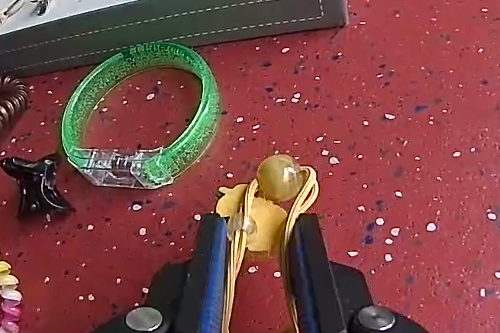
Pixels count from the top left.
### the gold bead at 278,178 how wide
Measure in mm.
13 mm

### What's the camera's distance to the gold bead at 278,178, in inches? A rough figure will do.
5 in

